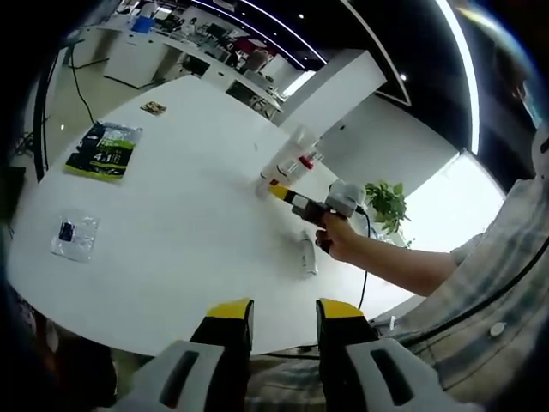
(1) what is distance of the white table near 171,215 to the camera
Use centimeters.
Solution: It's roughly 22.3 centimeters from the lens.
(2) camera to the potted plant near 386,202 distance pls
Use centimeters.
Solution: 100.5 centimeters or so.
(3) What's the as-the-crow-flies distance from the potted plant near 386,202 to the small card near 154,108? Use centimeters.
Solution: Just about 121.4 centimeters.
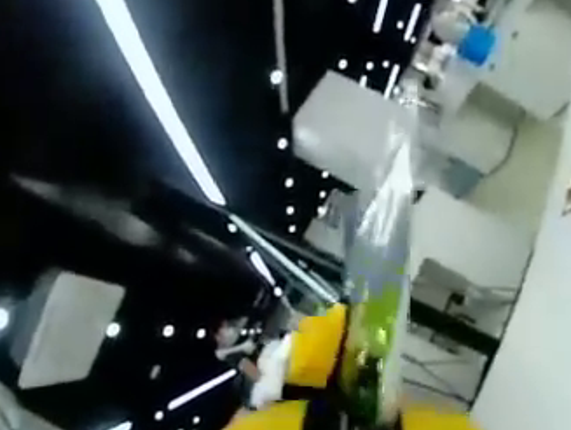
(4) what is distance of point 515,149 to the camera
Use centimeters.
Solution: It's roughly 293.6 centimeters from the lens.
(5) camera to point 482,102 distance pls
Use centimeters.
Solution: 308.7 centimeters or so.
(6) What's the as-the-crow-flies distance from point 114,345 to point 360,154? Use centimeters.
Solution: Just about 363.9 centimeters.
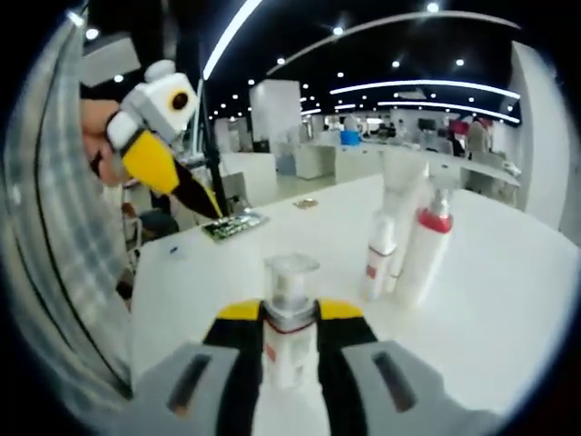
(7) what is distance of point 336,334 to the camera
Use centimeters.
Solution: It's roughly 7.0 centimeters from the lens.
(8) camera to point 314,113 distance pls
Use centimeters.
Solution: 499.1 centimeters or so.
(9) What's the as-the-crow-flies distance from point 354,99 to point 230,180? Use centimeters.
Solution: Just about 492.5 centimeters.
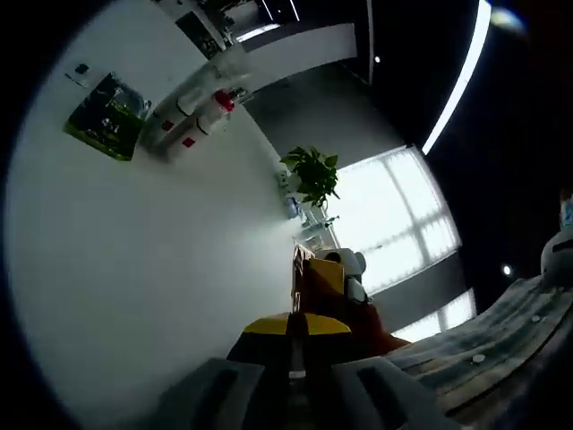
(10) what is distance of the white counter near 134,269 to the camera
Use centimeters.
Solution: It's roughly 13.3 centimeters from the lens.
(11) camera to point 323,96 distance pls
Use centimeters.
Solution: 260.5 centimeters or so.
(12) What's the as-the-crow-flies distance from point 243,258 to point 253,158? Use centimeters.
Solution: Just about 52.9 centimeters.
